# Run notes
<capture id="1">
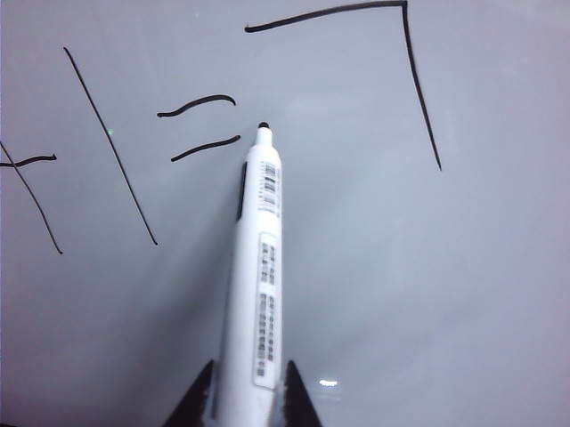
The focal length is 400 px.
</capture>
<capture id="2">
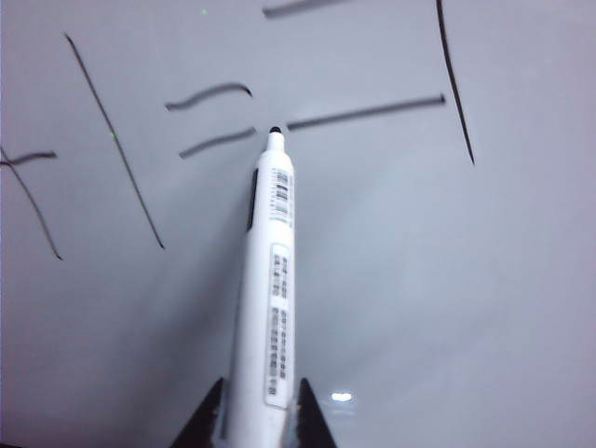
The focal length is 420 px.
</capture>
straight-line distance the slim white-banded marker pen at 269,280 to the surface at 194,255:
0.131 meters.
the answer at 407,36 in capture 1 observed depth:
0.145 meters.
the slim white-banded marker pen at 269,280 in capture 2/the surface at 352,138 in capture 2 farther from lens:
The surface at 352,138 in capture 2.
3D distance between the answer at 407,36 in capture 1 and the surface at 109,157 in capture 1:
0.153 meters.
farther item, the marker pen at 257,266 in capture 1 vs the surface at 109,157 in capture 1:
The surface at 109,157 in capture 1.
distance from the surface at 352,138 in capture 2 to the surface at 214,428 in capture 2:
0.120 meters.
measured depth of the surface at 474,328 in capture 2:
0.205 meters.
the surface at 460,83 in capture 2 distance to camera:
0.149 meters.
